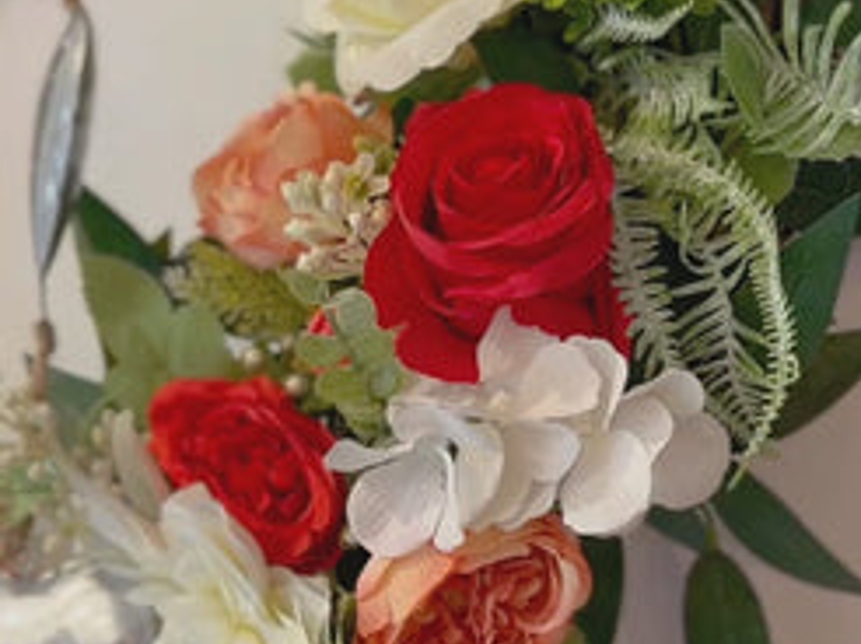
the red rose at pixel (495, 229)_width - 7 cm
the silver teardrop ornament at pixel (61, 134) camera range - 69 cm
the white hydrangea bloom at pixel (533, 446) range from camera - 53 cm
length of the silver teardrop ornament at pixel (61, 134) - 8 cm
